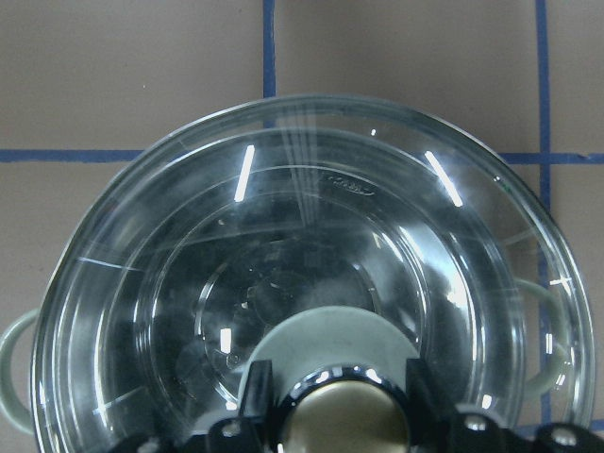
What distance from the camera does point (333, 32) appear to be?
1.180ft

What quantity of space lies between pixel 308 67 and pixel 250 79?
4.8 cm

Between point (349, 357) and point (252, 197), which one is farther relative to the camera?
point (252, 197)

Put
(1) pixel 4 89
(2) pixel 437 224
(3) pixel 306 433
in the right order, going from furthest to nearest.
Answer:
1. (1) pixel 4 89
2. (2) pixel 437 224
3. (3) pixel 306 433

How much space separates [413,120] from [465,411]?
5.52 inches

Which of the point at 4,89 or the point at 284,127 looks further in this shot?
the point at 4,89

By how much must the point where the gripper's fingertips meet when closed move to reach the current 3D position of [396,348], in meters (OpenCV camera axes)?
(0.022, -0.013, 0.000)

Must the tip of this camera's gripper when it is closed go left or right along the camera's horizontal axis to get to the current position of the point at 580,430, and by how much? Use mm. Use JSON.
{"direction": "right", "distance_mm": 53}

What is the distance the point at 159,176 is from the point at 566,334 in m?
0.204

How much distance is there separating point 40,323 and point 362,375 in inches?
5.49

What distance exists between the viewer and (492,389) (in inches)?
8.96

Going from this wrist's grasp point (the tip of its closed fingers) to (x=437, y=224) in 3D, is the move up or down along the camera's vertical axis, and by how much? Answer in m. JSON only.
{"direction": "up", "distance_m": 0.059}

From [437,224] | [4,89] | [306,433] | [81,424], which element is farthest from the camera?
[4,89]

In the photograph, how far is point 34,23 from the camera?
334mm

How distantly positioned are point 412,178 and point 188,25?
9.34 inches

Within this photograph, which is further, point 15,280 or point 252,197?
point 15,280

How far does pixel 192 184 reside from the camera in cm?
20.7

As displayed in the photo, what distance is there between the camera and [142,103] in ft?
1.126

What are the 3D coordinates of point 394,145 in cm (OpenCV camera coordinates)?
(4.4, -4.0, 21.7)

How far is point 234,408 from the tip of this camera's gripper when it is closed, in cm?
9.4

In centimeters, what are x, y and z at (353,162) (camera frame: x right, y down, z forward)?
(2.4, -3.2, 21.9)

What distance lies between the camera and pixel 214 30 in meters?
0.349

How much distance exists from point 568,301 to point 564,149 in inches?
9.05

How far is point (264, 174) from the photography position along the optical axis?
0.216 metres

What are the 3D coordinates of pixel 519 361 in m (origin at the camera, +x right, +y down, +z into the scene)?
(0.110, 0.070, 0.225)

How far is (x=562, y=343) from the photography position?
0.208m

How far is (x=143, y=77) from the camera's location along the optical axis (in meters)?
0.343
